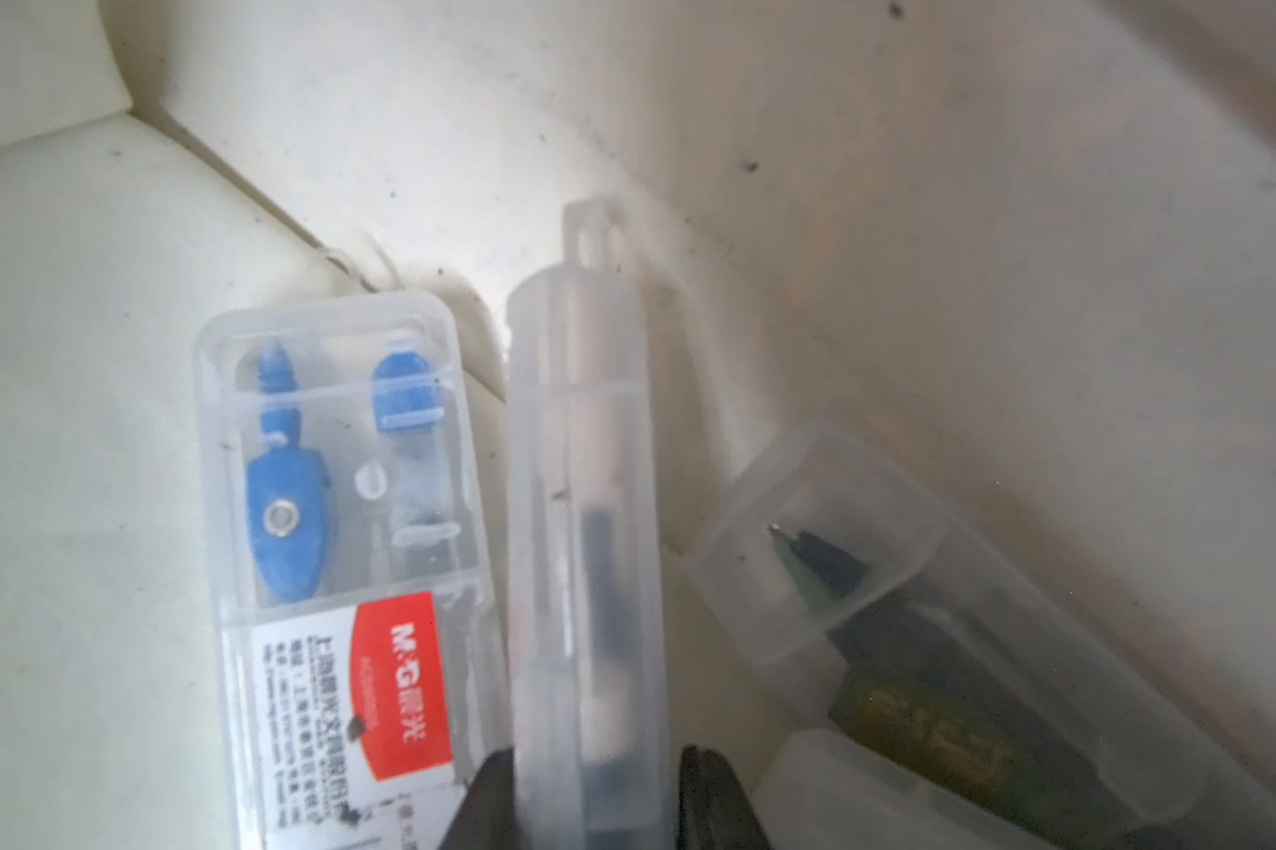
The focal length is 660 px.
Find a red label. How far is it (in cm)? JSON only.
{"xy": [402, 710], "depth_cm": 9.8}
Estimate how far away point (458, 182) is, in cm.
10.7
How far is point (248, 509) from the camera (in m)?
0.101
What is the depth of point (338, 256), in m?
0.115
